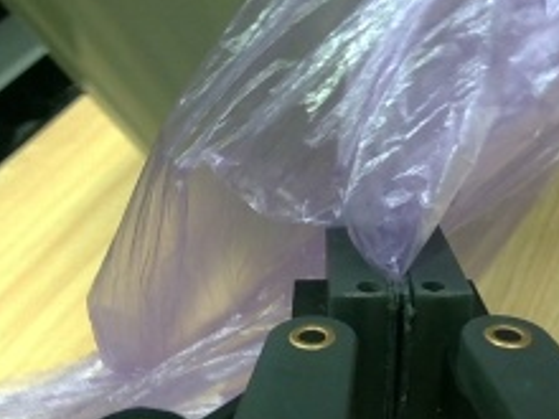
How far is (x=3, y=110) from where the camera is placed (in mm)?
2099

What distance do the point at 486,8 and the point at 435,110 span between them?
35 millimetres

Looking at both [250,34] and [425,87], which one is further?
[250,34]

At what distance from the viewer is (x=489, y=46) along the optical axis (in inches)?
4.63

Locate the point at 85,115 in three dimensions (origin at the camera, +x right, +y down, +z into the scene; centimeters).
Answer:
(-15.7, -7.6, 47.3)

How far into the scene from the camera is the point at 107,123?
0.445 metres

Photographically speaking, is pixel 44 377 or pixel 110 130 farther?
pixel 110 130

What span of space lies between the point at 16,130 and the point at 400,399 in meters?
2.298

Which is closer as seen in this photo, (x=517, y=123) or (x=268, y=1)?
(x=517, y=123)

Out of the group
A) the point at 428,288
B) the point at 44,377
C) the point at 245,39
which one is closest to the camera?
the point at 428,288

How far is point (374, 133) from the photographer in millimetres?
108

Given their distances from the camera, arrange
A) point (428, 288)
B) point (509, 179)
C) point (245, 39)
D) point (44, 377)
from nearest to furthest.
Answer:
point (428, 288)
point (509, 179)
point (245, 39)
point (44, 377)

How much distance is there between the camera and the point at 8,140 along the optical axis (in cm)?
212.3

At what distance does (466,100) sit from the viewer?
109 mm

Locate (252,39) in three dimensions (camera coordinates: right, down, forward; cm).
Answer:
(-0.6, -4.0, 13.3)

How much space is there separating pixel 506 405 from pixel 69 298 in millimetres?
292

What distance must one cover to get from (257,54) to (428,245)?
61 mm

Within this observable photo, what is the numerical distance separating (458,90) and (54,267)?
290 mm

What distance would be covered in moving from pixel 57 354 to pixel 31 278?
2.90 inches

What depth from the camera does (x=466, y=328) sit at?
0.075 metres

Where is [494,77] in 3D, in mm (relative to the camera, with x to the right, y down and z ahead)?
(45, -28, 113)

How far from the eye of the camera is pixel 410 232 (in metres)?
0.096

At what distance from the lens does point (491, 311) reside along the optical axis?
20.5 centimetres
